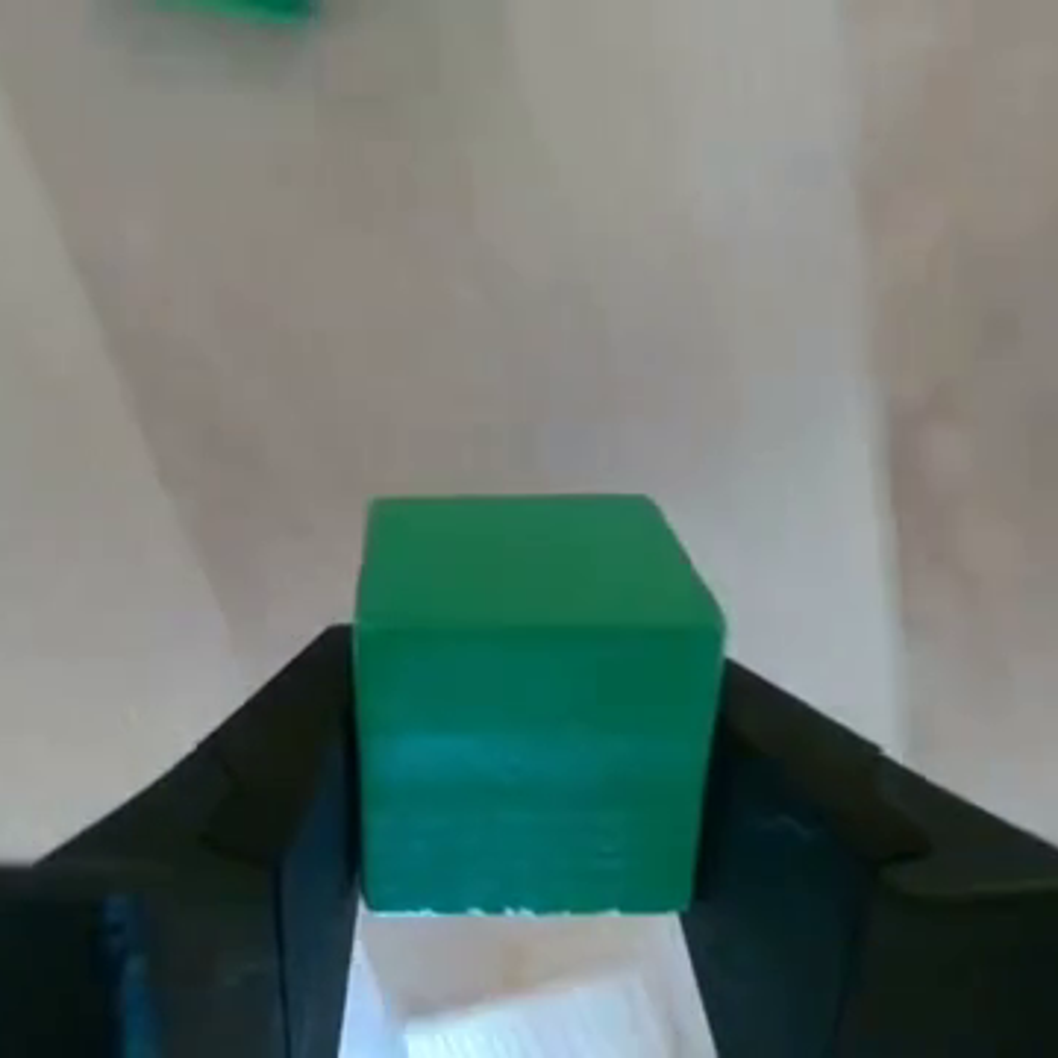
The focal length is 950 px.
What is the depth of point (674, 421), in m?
0.13
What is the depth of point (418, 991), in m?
0.17
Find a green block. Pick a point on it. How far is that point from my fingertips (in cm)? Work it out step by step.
Where the fingertips would meet: at (496, 684), depth ≈ 10.9 cm
Green block: at (536, 603), depth ≈ 7.8 cm
Ahead = object depth − fingertip depth = 7.8 − 10.9 = -3.1 cm
Right of the fingertips ≈ 0.0 cm
Down from the fingertips ≈ -1.2 cm
Total distance = √(ahead² + right² + down²) = √((-3.1)² + 0.0² + (-1.2)²) = 3.3 cm
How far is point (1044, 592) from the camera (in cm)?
14.5
